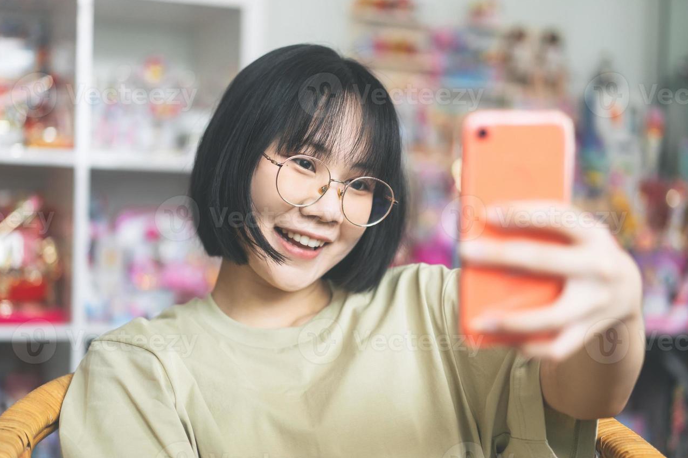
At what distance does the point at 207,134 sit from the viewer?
40.7 inches

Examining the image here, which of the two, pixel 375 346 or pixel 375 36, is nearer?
pixel 375 346

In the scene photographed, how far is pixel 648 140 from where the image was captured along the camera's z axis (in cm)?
260

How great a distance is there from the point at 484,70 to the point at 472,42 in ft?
0.33

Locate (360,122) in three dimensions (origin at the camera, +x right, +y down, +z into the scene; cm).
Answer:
(2, -13, 94)

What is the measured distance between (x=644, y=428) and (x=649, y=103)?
3.74ft

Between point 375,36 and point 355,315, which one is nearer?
point 355,315

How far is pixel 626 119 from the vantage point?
259 centimetres

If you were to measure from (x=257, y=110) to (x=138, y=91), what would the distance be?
1.12 meters

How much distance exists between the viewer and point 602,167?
255 cm

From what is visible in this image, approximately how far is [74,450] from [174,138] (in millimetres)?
1176

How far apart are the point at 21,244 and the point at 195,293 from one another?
430mm

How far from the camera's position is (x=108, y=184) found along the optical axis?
212 centimetres

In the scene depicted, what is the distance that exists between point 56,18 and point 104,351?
125cm

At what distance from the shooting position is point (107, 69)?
84.2 inches

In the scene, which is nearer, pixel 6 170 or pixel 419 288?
pixel 419 288

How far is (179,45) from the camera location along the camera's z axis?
2201 millimetres

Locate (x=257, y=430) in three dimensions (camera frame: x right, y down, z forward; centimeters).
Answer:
(-10, 24, 91)

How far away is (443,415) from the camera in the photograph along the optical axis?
92 cm

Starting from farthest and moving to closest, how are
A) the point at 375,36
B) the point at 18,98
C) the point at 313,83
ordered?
1. the point at 375,36
2. the point at 18,98
3. the point at 313,83

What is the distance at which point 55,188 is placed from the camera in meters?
1.91

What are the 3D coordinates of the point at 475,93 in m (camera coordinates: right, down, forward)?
(0.45, -0.46, 2.54)

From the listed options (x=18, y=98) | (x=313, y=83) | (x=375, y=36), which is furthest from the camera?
(x=375, y=36)
